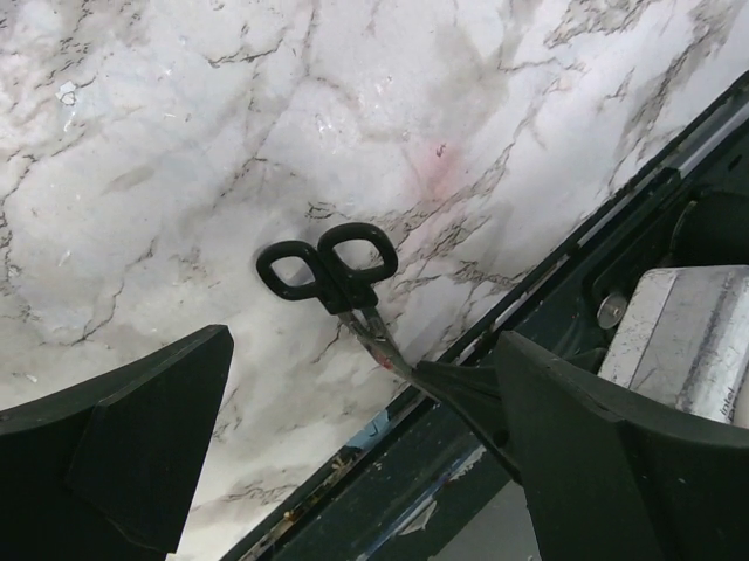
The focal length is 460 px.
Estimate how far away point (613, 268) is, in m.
0.321
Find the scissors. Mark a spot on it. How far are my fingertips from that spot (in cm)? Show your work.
Where the fingertips would meet: at (357, 343), depth ≈ 14.9 cm
Scissors: at (342, 286), depth ≈ 21.4 cm
Ahead = object depth - fingertip depth = 21.4 - 14.9 = 6.5 cm
Right of the fingertips ≈ -1.0 cm
Down from the fingertips ≈ -1.8 cm
Straight-line distance = sqrt(ahead^2 + right^2 + down^2) = sqrt(6.5^2 + (-1.0)^2 + (-1.8)^2) = 6.8 cm
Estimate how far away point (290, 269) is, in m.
0.216
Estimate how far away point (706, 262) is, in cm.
31.5
